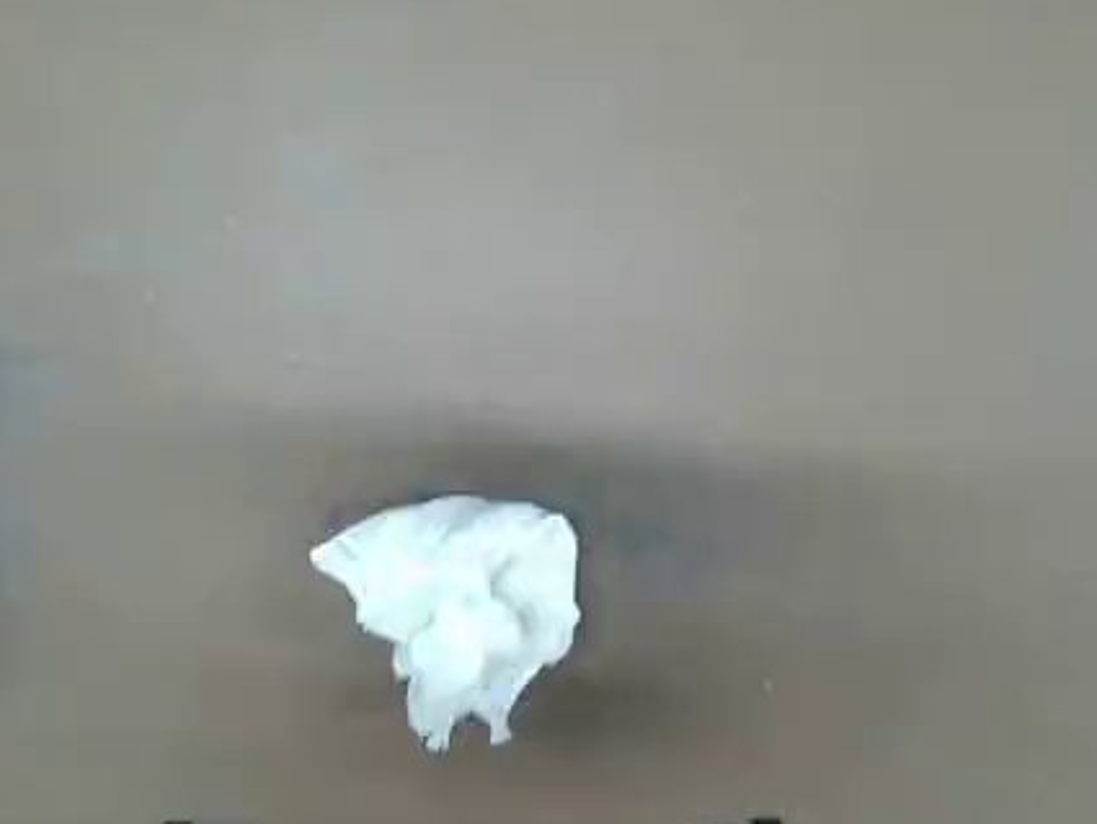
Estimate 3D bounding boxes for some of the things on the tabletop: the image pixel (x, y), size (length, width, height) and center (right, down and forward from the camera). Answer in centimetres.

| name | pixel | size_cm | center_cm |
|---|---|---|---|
| crumpled white tissue | [473, 595] | [7.7, 7.3, 3.9] | [-2.3, 5.8, 31.6] |

